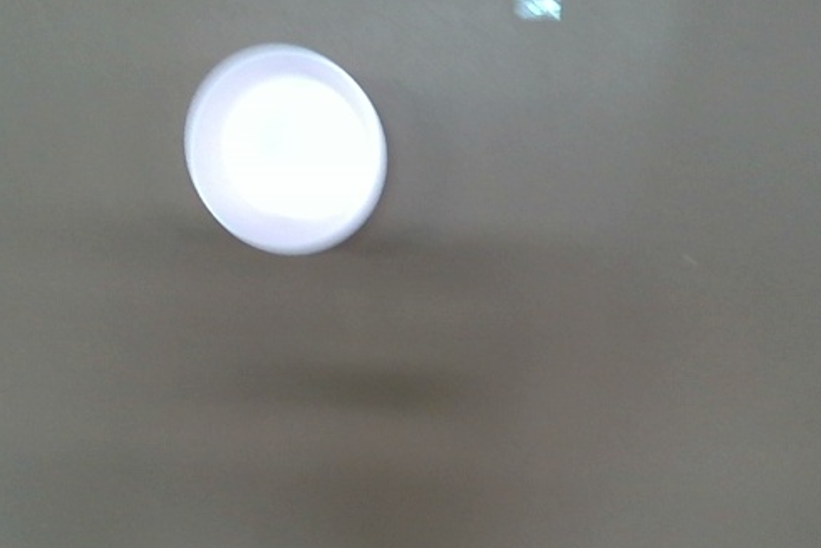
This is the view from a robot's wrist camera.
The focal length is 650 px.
Q1. Is the breadth of the pink bowl smaller than 0.3 meters? Reply YES or NO.
A1. YES.

Q2. If I'm looking through this camera, how far away is the pink bowl?
A2. Close to 0.434 meters.

